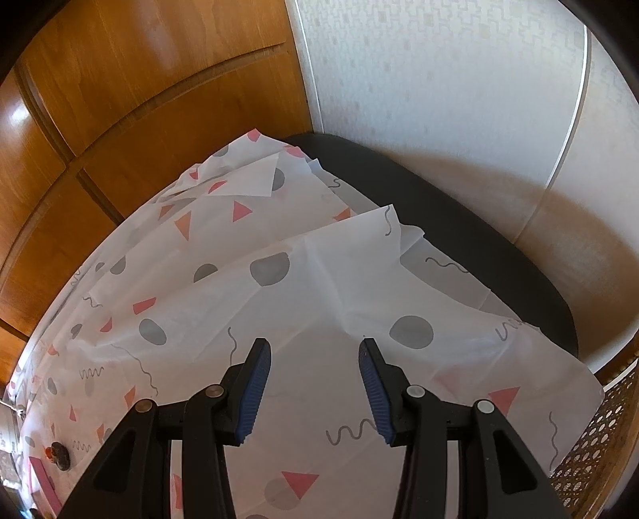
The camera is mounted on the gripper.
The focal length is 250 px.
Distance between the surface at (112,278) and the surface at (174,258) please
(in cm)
~9.4 centimetres
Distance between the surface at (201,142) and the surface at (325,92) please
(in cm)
~22.2 centimetres
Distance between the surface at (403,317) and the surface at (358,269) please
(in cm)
~4.7 centimetres
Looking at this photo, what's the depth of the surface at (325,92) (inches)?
~13.0 inches
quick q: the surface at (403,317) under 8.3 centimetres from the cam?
nope
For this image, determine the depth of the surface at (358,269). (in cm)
~17.4 centimetres
